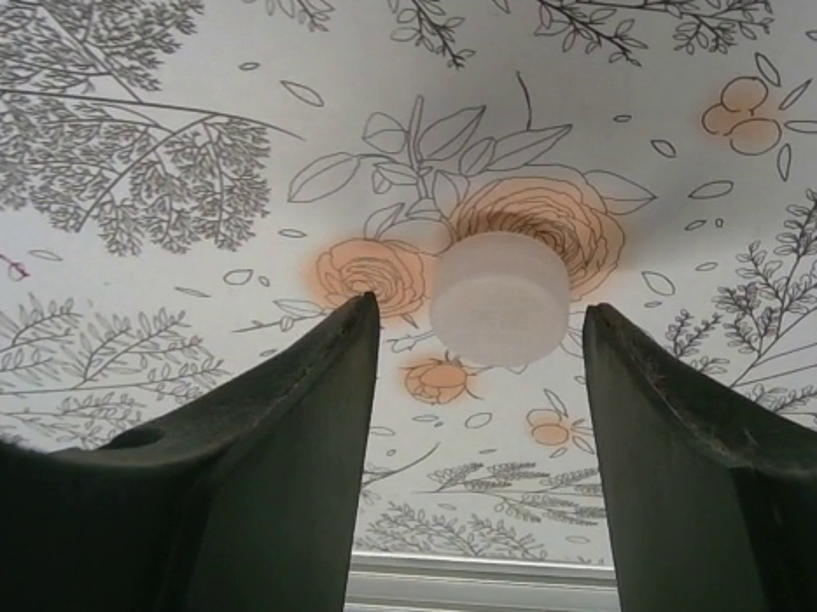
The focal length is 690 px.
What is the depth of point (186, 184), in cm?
15.4
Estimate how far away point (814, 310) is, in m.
0.162
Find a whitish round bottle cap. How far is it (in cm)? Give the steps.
Pixel: (502, 289)
Endpoints: (434, 299), (569, 299)
Size in pixels = 569 - 434 = 135 px
Physical size ≈ 2.7 cm
Depth = focal length · physical size / size in pixels = 690 · 2.7 / 135 = 13.8 cm
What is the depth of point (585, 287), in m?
0.163
